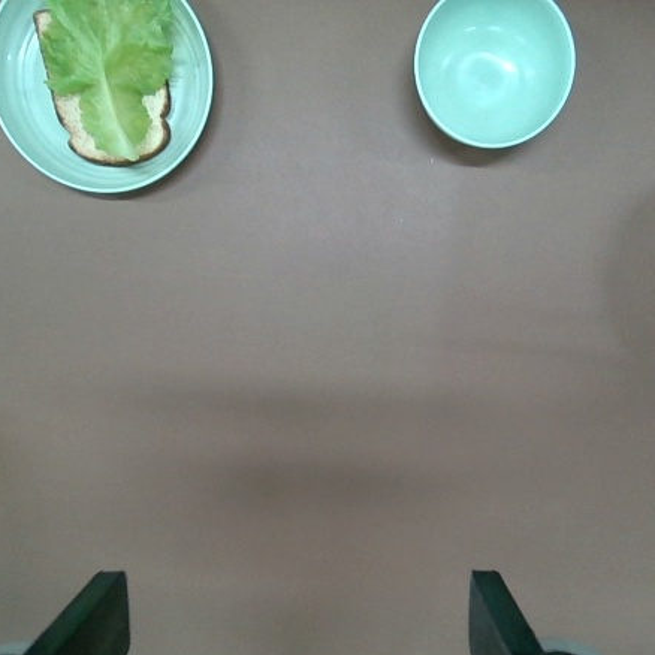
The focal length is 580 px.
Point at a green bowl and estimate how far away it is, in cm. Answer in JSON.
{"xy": [492, 59], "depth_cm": 51.8}
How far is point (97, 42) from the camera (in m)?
0.496
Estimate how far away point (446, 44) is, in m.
0.511
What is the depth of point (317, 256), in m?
0.553
